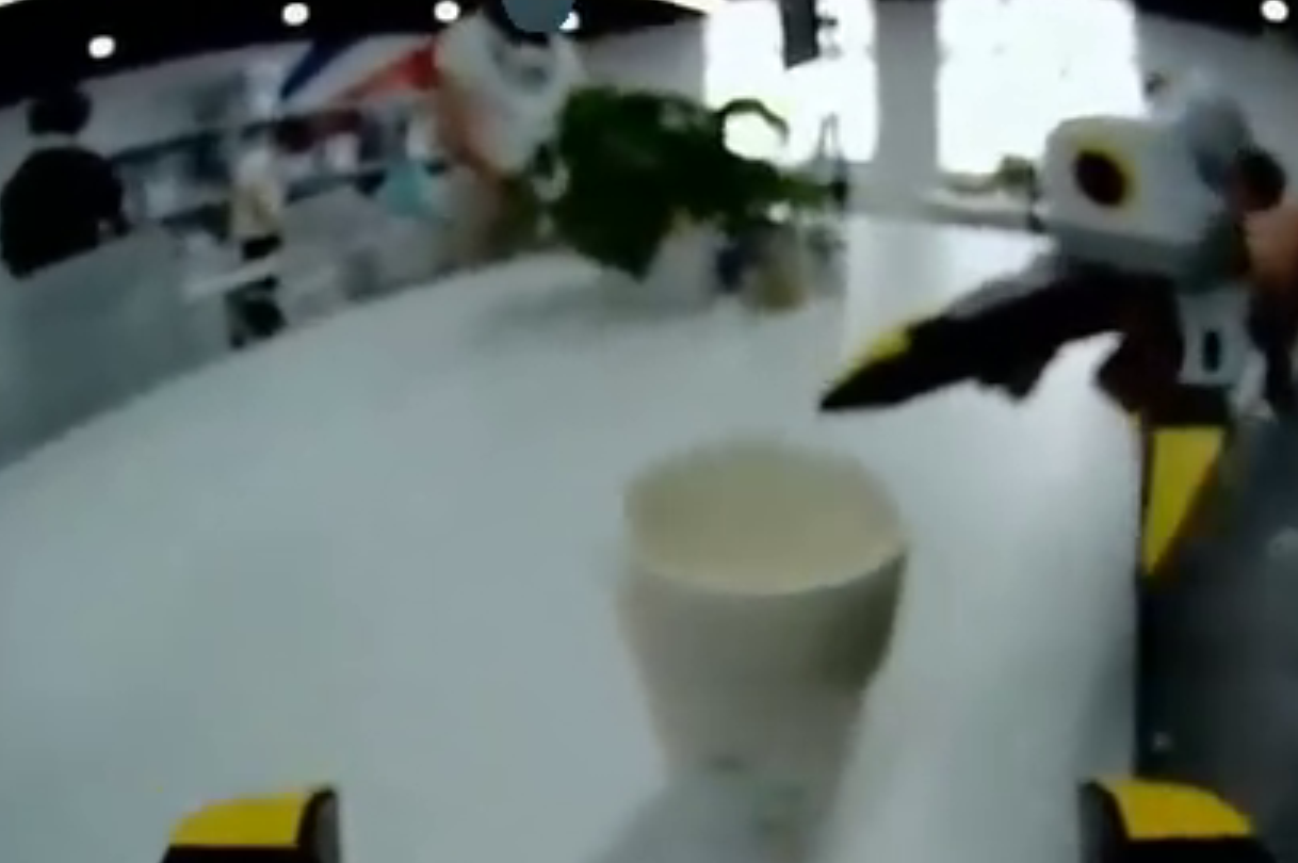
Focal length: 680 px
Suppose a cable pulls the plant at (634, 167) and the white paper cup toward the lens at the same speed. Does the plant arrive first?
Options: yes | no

no

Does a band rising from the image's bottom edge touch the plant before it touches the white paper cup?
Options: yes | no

no

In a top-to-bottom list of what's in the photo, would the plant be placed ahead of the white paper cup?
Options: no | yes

yes

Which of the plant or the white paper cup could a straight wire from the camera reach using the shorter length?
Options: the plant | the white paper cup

the white paper cup

